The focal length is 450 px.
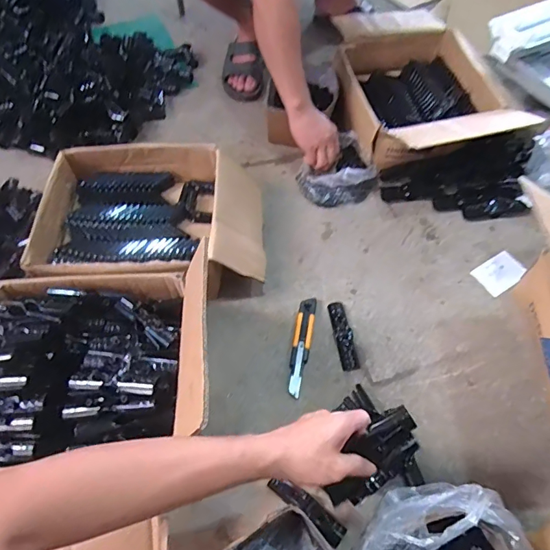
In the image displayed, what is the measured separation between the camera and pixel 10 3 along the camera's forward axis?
132.0 cm

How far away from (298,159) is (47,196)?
55.4 centimetres

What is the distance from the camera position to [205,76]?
3.970 feet

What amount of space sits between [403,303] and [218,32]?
969 mm

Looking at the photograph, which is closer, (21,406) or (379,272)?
(21,406)

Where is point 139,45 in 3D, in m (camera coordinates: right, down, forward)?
(-0.370, -0.626, 1.222)

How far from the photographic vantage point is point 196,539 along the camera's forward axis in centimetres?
65.7

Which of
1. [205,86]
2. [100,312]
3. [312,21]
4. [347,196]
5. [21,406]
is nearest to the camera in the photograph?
[21,406]

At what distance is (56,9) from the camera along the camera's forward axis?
1.34 metres

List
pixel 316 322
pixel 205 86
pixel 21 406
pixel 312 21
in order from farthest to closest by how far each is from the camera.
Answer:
pixel 312 21, pixel 205 86, pixel 316 322, pixel 21 406

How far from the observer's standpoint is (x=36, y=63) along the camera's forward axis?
1070 mm

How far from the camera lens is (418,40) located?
1.12m

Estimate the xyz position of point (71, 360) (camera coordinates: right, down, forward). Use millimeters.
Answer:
(-306, 129, 674)

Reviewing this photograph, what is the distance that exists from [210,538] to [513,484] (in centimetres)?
46.7

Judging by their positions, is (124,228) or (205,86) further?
(205,86)

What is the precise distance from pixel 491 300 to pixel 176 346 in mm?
588

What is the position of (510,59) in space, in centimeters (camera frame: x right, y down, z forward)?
(52.4, -47.9, 99.7)

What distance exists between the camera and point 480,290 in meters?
0.86

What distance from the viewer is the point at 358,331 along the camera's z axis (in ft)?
2.70

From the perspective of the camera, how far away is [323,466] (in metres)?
0.45

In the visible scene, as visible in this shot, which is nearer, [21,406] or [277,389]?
[21,406]

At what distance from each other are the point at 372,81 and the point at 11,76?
36.67 inches

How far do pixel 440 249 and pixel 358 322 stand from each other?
0.813ft
